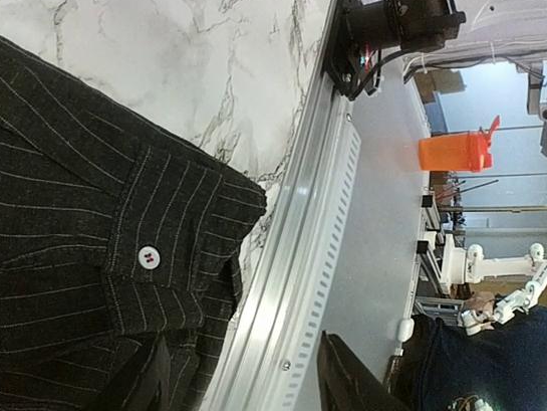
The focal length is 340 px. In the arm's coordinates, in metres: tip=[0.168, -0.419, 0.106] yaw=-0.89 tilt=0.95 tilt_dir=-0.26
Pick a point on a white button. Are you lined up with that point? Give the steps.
White button: pixel (148, 255)
Spot straight below the gripper: (125, 302)
Offset right in the picture: about 0.016 m
Offset up in the picture: about 0.020 m
Picture right, in the arm's axes = (cos(yaw), sin(yaw)) = (cos(-0.89), sin(-0.89)) = (0.629, -0.777)
Picture up, in the arm's axes = (-sin(yaw), cos(yaw)) = (0.777, 0.629)
Move = offset right * picture right + offset up * picture up = 0.016 * (0.629, -0.777) + 0.020 * (0.777, 0.629) = (0.026, 0.000) m
Goal = tip + move = (0.168, -0.419) + (0.026, 0.000) = (0.194, -0.419) m
Length of the move = sqrt(0.026^2 + 0.000^2) = 0.026 m
Lined up (within 0.02 m)? 0.026 >= 0.02, so no
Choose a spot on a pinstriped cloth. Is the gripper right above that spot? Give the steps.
Pinstriped cloth: pixel (45, 184)
Spot straight below the gripper: (125, 302)
Offset right in the picture: about -0.034 m
Offset up in the picture: about 0.053 m
Picture right, in the arm's axes = (cos(yaw), sin(yaw)) = (cos(-0.89), sin(-0.89)) = (0.629, -0.777)
Picture up, in the arm's axes = (-sin(yaw), cos(yaw)) = (0.777, 0.629)
Move = offset right * picture right + offset up * picture up = -0.034 * (0.629, -0.777) + 0.053 * (0.777, 0.629) = (0.020, 0.060) m
Goal = tip + move = (0.168, -0.419) + (0.020, 0.060) = (0.188, -0.359) m
Length of the move = sqrt(0.020^2 + 0.060^2) = 0.063 m
Lined up (within 0.02 m)? 0.063 >= 0.02, so no
